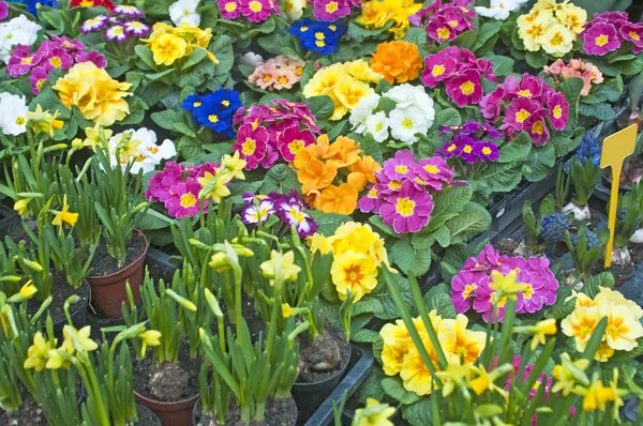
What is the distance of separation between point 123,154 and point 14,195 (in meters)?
0.32

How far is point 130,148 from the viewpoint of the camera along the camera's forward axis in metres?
2.02

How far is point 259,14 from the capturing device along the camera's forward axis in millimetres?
3070

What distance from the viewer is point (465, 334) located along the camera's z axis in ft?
5.52

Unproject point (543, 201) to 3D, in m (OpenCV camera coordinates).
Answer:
(0.70, -0.04, 2.28)

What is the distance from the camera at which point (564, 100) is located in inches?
102

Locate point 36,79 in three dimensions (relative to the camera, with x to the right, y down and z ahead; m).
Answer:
(-1.05, -0.49, 2.69)

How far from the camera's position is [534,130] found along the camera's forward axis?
254 cm

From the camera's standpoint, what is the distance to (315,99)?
262 centimetres

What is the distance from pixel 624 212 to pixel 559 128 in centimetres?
46

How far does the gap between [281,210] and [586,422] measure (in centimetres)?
100

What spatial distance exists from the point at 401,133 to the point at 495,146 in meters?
0.32

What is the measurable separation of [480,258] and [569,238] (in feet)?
0.94

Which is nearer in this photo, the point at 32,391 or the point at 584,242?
the point at 32,391

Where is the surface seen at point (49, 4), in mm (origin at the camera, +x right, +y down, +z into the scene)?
(-1268, -973, 3393)

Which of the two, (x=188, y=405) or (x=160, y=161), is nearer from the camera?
(x=188, y=405)

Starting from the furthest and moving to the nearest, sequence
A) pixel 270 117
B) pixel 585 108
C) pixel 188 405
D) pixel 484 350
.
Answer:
pixel 585 108 > pixel 270 117 > pixel 188 405 > pixel 484 350

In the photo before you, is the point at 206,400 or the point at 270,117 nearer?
the point at 206,400

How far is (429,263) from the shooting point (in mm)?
2049

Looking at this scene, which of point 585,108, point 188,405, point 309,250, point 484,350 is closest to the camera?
point 484,350

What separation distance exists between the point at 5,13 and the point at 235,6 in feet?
3.25

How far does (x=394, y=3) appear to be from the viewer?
3.21 meters

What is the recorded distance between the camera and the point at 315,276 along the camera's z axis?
5.59 ft
